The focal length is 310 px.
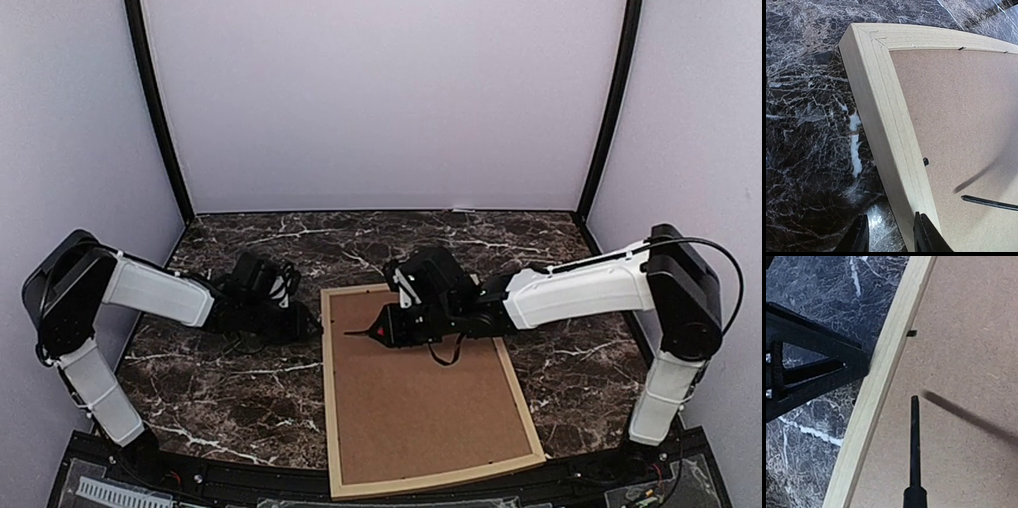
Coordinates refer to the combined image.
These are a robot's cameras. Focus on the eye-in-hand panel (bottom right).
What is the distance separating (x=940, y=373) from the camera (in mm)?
175

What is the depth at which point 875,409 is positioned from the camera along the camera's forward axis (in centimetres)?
19.4

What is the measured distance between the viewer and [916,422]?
5.74 inches

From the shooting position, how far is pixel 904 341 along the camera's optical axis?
0.195 metres

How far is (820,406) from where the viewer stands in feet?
0.827

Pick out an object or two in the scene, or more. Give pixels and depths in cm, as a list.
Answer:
- red-handled screwdriver (914,475): 11.2 cm

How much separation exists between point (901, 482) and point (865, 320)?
0.441 ft

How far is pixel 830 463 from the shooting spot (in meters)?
0.232

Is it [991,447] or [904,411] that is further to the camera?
[904,411]

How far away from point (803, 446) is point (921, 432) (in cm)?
12.7

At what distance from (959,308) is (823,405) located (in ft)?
0.450

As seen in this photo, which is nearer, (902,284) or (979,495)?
(979,495)

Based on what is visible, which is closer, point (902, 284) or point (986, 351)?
point (986, 351)

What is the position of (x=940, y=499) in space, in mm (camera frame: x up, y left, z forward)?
(-63, -26, 156)

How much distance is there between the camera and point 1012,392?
149 mm

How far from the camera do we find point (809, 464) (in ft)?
0.804

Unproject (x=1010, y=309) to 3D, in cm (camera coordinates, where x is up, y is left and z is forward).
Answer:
(4.1, -6.6, 16.0)

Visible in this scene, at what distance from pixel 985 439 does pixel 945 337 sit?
0.065m
